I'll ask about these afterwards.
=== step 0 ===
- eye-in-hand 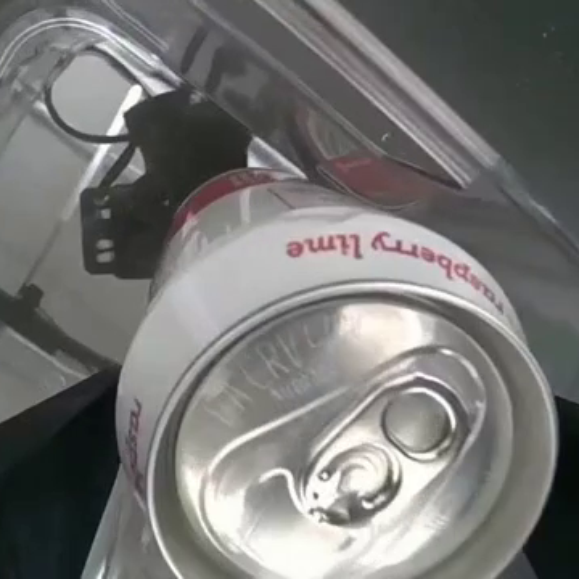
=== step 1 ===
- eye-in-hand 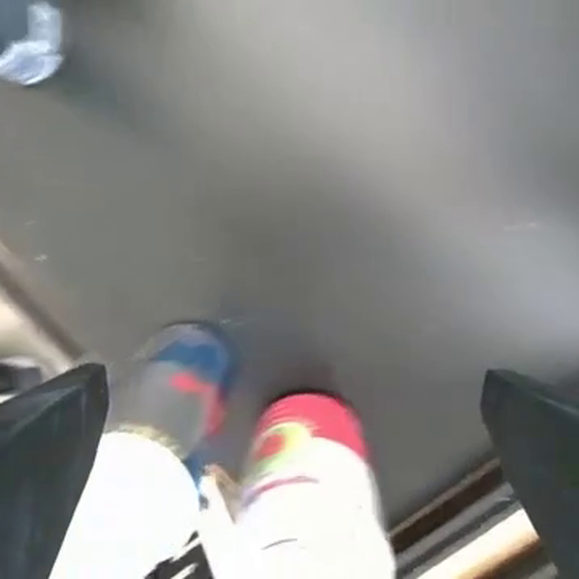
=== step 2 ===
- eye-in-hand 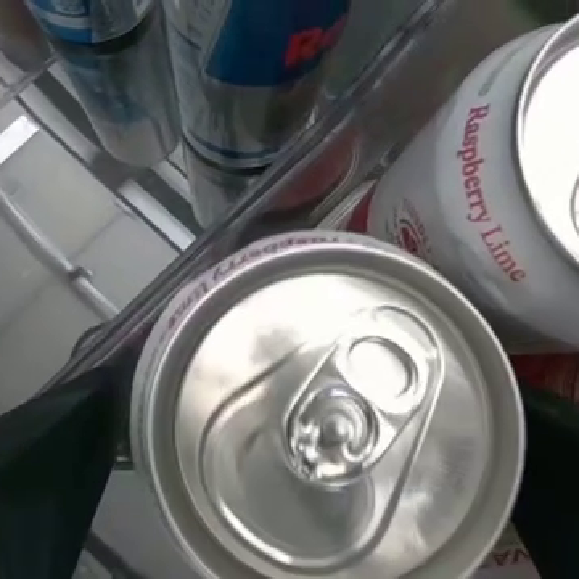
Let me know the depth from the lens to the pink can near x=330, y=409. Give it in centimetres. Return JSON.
{"answer_cm": 7.6}
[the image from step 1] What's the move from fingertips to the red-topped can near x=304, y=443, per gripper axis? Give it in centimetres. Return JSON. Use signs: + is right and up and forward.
{"right_cm": 1.6, "up_cm": -9.9, "forward_cm": 11.3}
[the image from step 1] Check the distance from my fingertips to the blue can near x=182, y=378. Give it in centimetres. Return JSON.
{"answer_cm": 14.2}
